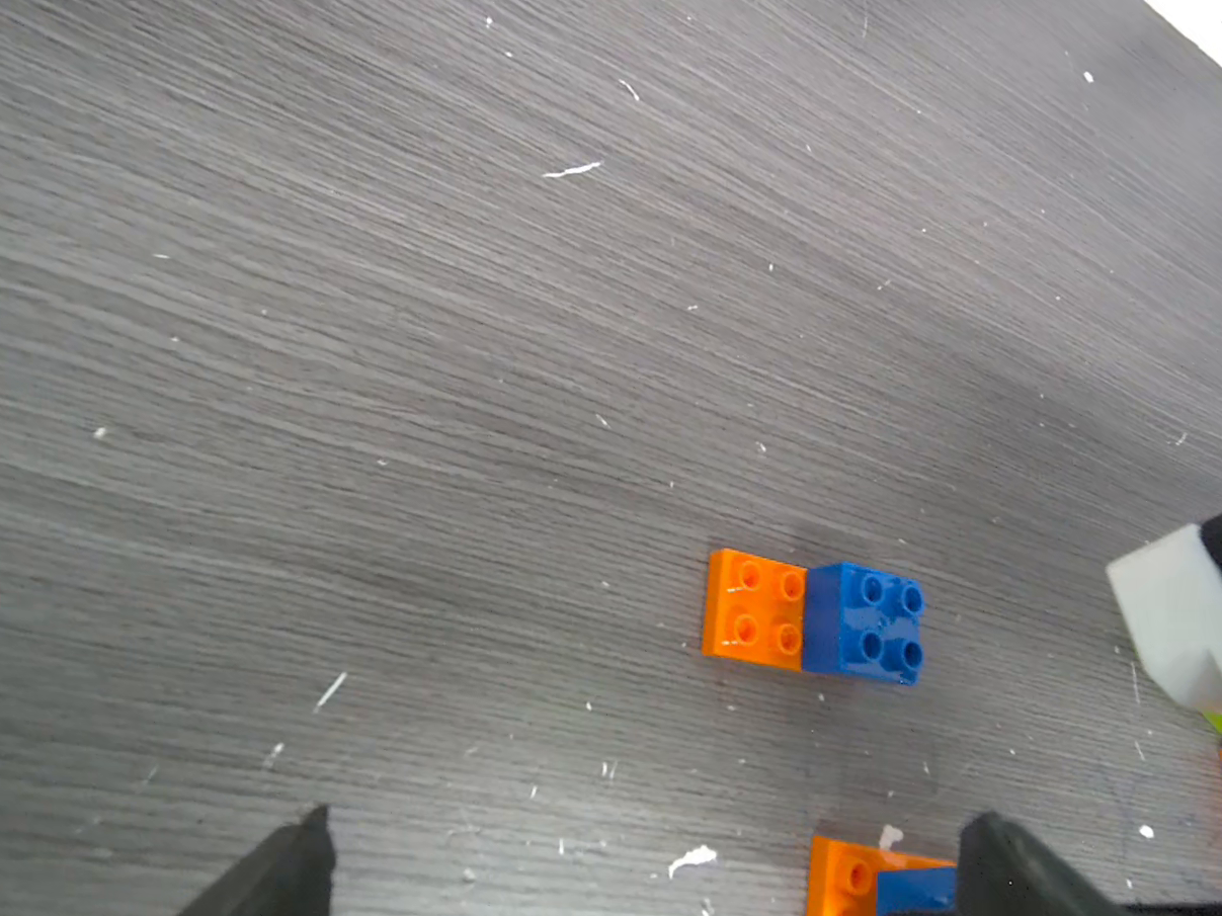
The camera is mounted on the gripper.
Sorting the image centre and the blue square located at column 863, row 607 by x descending, which comes first, the centre or the object?
Answer: the object
If a spotlight crossed the photo starting at the left edge, would it light the blue square after or before lighting the centre?
Answer: after
